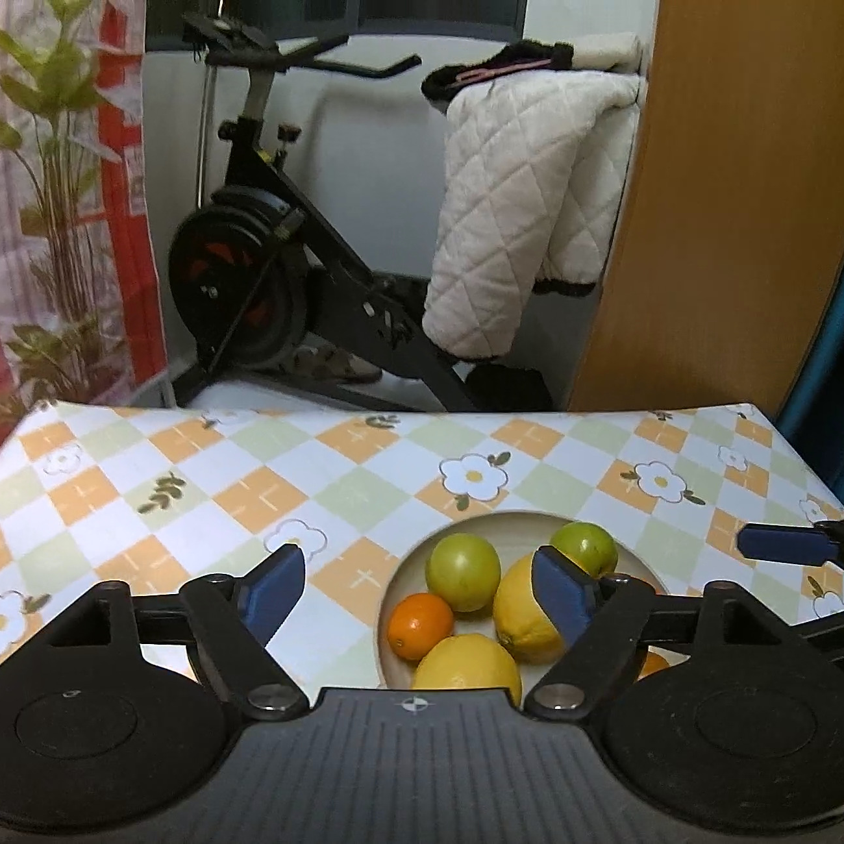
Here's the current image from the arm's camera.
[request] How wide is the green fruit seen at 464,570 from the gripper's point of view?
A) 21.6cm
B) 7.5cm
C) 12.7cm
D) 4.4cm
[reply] D
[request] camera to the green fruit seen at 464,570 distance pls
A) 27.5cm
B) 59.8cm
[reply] A
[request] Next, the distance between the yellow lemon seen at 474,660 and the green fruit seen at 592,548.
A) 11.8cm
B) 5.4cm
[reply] A
